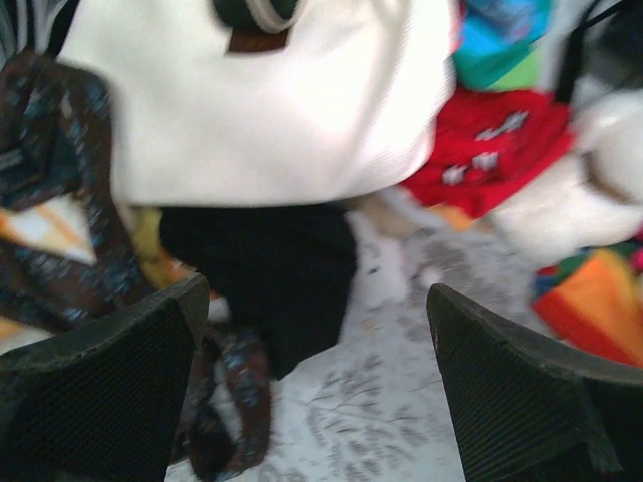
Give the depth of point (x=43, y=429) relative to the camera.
About 6.4 cm.

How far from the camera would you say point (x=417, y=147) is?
About 27.4 cm.

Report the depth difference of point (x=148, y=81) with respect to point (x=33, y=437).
About 20.2 cm.

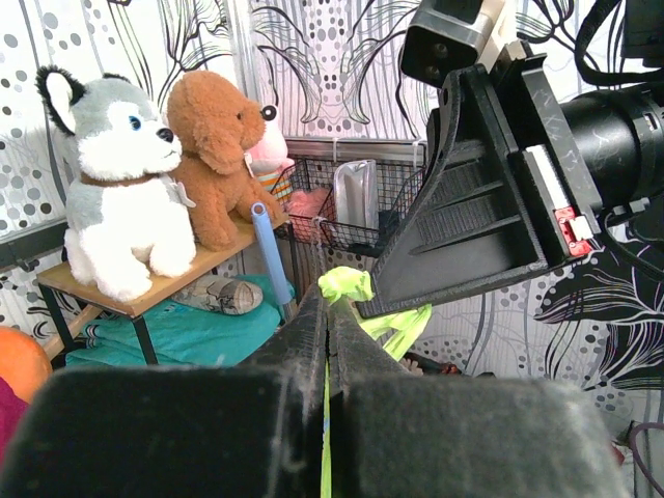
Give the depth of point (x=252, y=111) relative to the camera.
About 54.0 cm.

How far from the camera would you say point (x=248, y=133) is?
About 53.6 cm.

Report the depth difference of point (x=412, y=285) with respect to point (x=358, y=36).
About -49.2 cm.

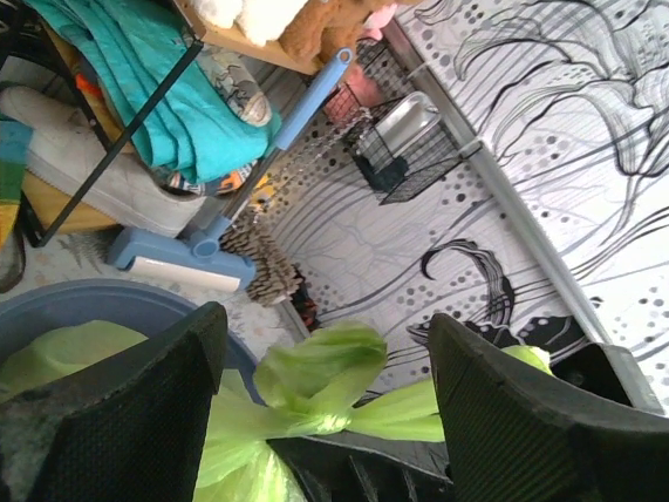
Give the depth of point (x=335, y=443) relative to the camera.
About 16.2 cm.

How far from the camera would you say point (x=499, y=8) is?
About 74.0 cm.

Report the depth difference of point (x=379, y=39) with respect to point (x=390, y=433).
About 61.1 cm.

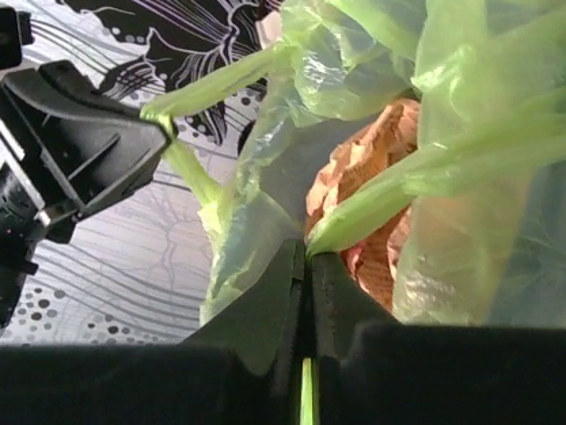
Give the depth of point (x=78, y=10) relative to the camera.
About 78.3 cm.

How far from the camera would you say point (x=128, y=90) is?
About 83.6 cm.

